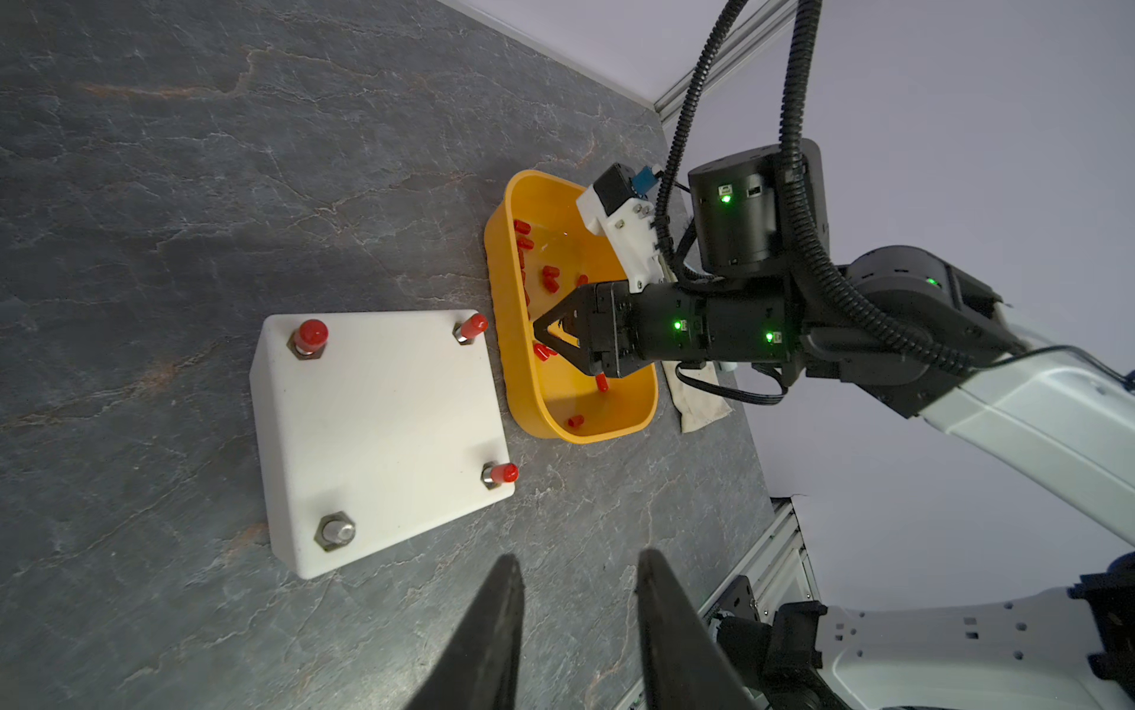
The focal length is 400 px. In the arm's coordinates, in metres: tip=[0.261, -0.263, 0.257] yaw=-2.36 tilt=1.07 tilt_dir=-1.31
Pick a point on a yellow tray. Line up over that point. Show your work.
Yellow tray: pixel (585, 249)
Where the gripper would land: (385, 554)
Offset right in the image ≈ 0.207 m
Offset up in the image ≈ 0.301 m
Image right, in the arm's axes = (cos(yaw), sin(yaw)) = (cos(-2.36), sin(-2.36)) = (-0.710, -0.704)
Image up, in the arm's axes = (-sin(yaw), cos(yaw)) = (0.704, -0.710)
Move = offset right × image right + offset up × image up = 0.207 × (-0.710, -0.704) + 0.301 × (0.704, -0.710) = (0.065, -0.359) m
Goal = tip + move = (0.261, -0.263) + (0.065, -0.359) = (0.326, -0.622) m
Distance to move = √(0.065² + (-0.359)²) = 0.365 m
Already lined up (within 0.02 m)? 0.365 ≥ 0.02, so no
